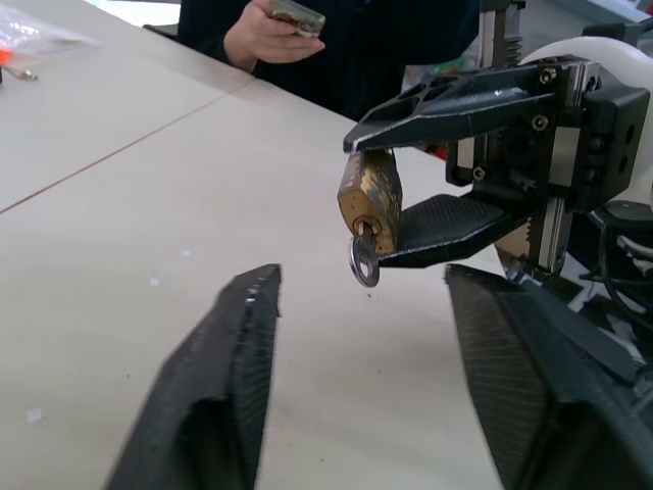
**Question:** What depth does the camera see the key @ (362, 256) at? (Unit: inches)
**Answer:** approx. 3.9 in

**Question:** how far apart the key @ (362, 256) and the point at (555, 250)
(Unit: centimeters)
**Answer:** approx. 8.1 cm

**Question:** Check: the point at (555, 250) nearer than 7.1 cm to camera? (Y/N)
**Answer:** N

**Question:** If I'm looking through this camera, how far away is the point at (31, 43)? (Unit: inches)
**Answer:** approx. 16.9 in

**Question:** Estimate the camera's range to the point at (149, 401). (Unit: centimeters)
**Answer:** approx. 6.4 cm

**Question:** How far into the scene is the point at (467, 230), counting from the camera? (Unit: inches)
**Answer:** approx. 4.7 in

